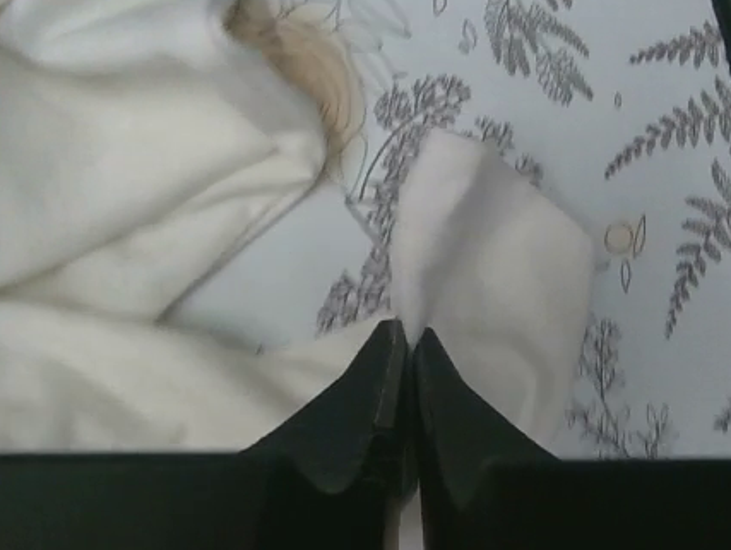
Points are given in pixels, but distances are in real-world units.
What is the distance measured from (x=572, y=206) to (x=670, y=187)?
0.081ft

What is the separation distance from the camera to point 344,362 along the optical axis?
6.49 inches

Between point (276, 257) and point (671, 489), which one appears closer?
point (671, 489)

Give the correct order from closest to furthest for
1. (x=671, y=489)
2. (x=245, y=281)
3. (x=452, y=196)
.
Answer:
1. (x=671, y=489)
2. (x=452, y=196)
3. (x=245, y=281)

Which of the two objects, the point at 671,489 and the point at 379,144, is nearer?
the point at 671,489

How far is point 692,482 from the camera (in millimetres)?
33

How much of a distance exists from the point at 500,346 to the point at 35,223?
0.354 feet

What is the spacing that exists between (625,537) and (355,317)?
137 mm

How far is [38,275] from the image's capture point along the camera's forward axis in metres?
0.163

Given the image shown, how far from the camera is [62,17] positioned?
146 mm

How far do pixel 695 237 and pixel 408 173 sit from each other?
0.073 metres

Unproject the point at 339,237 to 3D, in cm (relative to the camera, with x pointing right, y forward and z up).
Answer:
(-0.6, 16.5, 0.9)

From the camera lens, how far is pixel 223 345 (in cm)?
16.9

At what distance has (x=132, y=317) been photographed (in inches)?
6.45

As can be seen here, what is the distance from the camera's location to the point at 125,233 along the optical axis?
0.533 ft

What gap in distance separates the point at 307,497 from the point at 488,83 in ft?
0.449

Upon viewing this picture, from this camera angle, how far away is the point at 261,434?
0.160 m

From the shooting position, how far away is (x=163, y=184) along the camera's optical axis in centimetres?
15.6

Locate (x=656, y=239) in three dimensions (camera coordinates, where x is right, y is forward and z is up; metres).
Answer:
(0.072, 0.162, 0.009)

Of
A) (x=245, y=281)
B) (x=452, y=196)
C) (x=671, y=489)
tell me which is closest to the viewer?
(x=671, y=489)

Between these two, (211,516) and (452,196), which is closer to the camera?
(211,516)

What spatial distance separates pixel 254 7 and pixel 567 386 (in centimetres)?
11.8

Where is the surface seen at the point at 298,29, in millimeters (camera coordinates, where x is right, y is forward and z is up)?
(-16, 159, 58)
